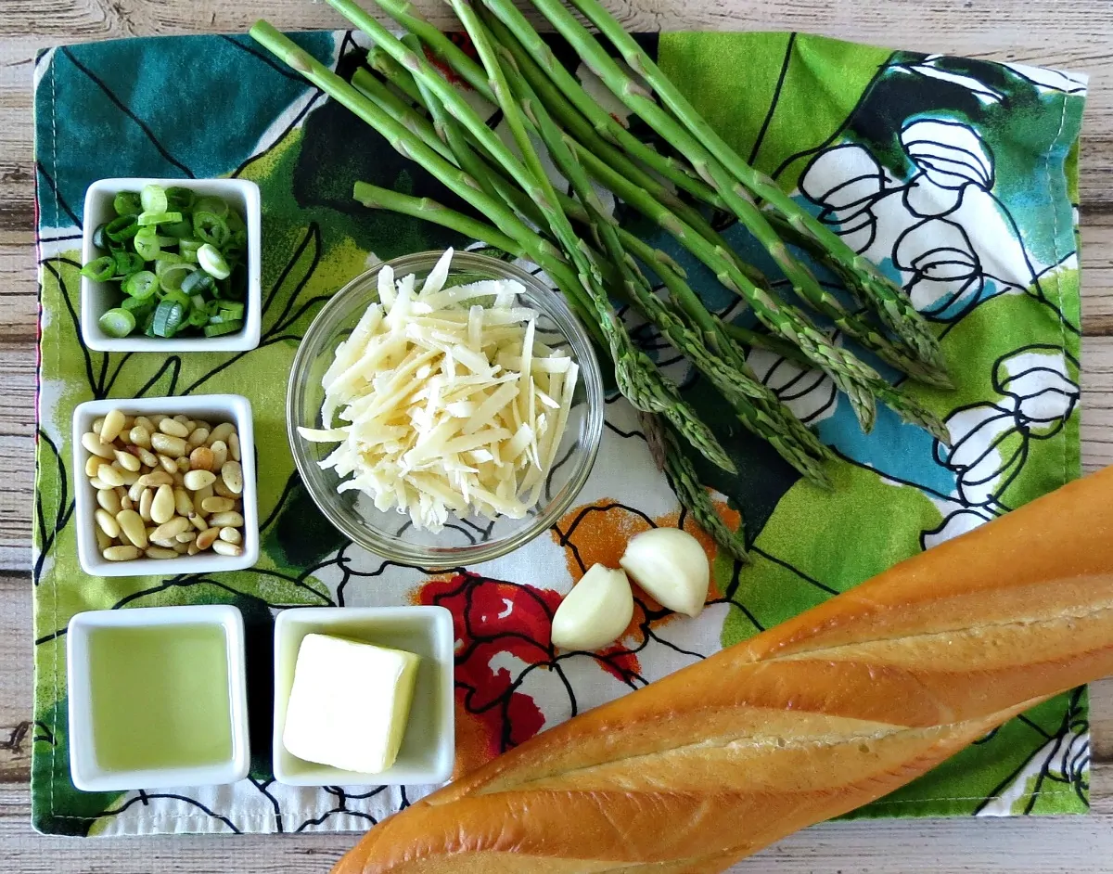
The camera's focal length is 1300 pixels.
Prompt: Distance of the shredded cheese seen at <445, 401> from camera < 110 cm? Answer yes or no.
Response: yes

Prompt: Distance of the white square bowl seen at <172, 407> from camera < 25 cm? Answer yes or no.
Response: no

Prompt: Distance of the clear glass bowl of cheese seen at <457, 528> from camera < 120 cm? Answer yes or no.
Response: yes

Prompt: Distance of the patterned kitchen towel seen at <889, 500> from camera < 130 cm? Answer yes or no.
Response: yes

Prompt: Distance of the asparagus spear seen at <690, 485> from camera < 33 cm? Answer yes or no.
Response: no

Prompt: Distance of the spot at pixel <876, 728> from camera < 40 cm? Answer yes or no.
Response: no

